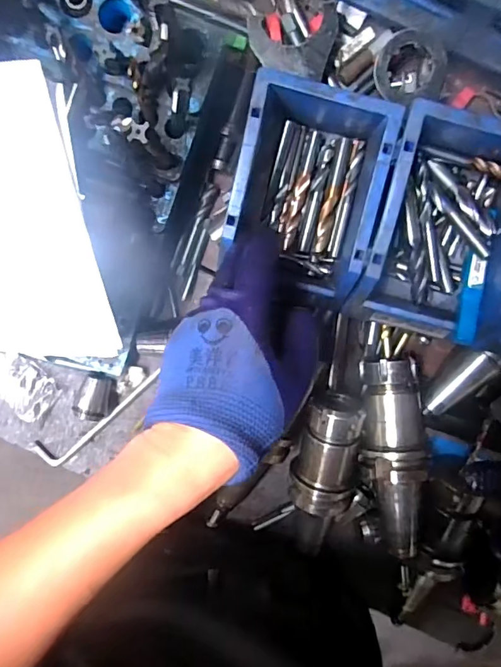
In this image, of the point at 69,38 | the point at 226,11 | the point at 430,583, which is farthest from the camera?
the point at 430,583

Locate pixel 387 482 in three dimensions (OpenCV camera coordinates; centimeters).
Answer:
(11.6, 12.6, 40.2)

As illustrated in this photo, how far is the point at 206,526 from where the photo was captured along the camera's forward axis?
1.503 feet

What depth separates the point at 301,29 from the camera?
40.2 cm

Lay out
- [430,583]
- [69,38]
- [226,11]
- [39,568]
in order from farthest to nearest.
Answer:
[430,583] > [226,11] > [69,38] > [39,568]

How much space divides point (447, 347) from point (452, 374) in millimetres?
36

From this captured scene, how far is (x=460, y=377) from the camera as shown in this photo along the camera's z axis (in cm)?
41.9

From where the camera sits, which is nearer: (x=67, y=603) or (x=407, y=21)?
(x=67, y=603)

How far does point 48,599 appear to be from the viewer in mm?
244

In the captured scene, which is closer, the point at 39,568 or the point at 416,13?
the point at 39,568

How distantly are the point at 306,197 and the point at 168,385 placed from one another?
0.669 feet

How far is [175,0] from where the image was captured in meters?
0.401

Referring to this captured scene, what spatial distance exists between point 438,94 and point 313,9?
0.128 meters

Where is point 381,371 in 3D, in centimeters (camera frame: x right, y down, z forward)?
(11.0, 3.2, 40.1)

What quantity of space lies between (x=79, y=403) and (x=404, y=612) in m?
0.382

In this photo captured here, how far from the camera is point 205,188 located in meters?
0.426

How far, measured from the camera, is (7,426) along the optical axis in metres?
0.467

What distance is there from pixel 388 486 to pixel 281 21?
1.313 ft

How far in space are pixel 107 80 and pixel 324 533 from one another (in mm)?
438

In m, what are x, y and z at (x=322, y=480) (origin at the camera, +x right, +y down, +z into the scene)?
(0.064, 0.131, 0.422)

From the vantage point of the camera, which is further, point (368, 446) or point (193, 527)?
point (193, 527)

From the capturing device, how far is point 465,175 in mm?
374

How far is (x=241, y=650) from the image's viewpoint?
30.5cm
